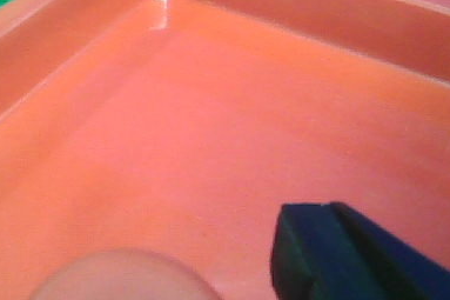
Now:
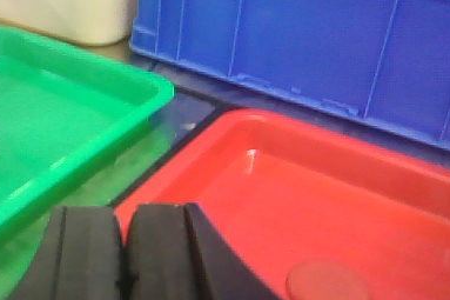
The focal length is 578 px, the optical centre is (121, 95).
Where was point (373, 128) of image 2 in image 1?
out of view
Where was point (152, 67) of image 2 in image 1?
out of view
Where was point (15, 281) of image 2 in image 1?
out of view
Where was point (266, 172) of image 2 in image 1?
[182, 25]
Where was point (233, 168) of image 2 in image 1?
[128, 22]
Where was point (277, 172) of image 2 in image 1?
[201, 24]
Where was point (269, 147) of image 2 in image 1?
out of view
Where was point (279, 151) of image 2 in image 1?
out of view
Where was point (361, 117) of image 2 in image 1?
out of view
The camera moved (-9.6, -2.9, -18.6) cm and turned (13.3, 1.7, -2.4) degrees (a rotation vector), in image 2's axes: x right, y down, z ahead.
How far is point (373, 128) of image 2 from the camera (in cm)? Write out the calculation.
Same point in image 1: out of view, so can't triangulate
Depth by eye ≈ 53.8 cm
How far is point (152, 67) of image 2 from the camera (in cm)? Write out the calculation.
Same point in image 1: out of view, so can't triangulate
Depth by eye ≈ 64.9 cm
